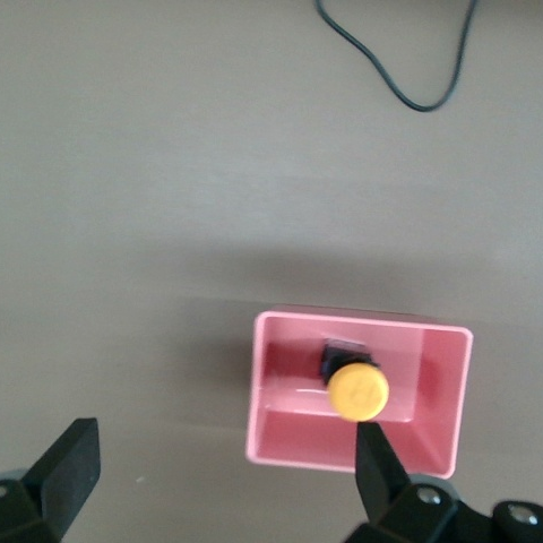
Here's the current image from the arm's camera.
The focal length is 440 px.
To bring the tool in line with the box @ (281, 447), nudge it right.
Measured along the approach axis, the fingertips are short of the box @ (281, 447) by 15.3cm.
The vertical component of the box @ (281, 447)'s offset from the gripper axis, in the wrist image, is 8.9cm down.
